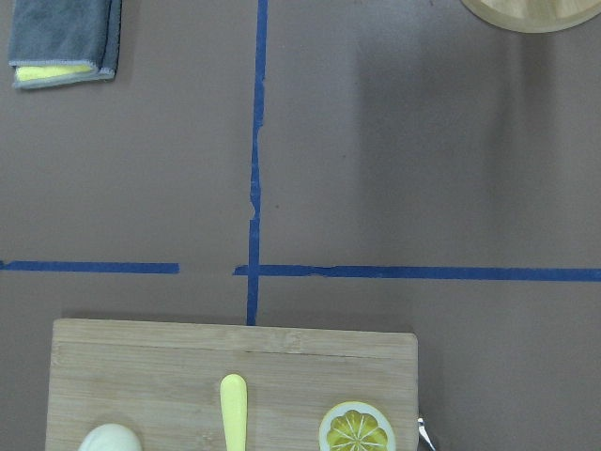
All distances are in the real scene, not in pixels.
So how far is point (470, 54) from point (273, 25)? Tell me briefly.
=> Around 18.0 centimetres.
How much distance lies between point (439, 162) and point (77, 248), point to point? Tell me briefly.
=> About 35.1 centimetres, straight-line.
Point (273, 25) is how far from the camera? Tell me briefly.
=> Depth: 40.9 centimetres.
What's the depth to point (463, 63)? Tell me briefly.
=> Maybe 37.1 centimetres.
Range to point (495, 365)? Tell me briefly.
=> It's roughly 34.4 centimetres from the lens.
